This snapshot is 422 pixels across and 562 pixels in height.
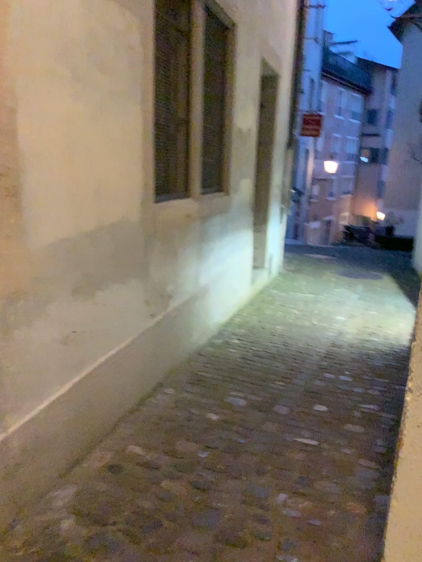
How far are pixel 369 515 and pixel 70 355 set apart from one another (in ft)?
4.20

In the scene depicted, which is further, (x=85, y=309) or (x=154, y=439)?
(x=154, y=439)

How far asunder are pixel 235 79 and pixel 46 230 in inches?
114

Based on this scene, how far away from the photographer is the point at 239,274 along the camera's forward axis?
4.74 m

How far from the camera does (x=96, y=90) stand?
182 centimetres

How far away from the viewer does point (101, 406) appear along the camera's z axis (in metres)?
2.11

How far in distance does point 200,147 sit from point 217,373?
155 centimetres

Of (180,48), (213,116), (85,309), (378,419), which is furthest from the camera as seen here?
(213,116)

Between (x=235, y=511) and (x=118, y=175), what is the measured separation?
1457 millimetres

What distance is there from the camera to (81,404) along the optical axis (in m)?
1.94

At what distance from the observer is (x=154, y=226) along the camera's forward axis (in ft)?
8.34

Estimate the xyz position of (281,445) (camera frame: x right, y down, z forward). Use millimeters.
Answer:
(334, 803, 2184)

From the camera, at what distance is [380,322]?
4480 mm

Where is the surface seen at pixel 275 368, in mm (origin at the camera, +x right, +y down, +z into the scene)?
(438, 637, 3152)

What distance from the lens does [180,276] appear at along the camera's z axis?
301 centimetres

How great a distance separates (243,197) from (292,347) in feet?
5.58

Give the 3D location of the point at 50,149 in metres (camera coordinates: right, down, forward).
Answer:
(-0.54, -0.43, 1.59)

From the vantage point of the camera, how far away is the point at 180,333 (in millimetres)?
3096

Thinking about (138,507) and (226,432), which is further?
(226,432)

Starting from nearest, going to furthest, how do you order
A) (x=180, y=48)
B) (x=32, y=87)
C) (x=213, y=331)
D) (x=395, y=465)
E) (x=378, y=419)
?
(x=395, y=465)
(x=32, y=87)
(x=378, y=419)
(x=180, y=48)
(x=213, y=331)

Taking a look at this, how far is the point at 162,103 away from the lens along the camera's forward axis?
2.61 m

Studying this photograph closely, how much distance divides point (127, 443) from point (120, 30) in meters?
1.79
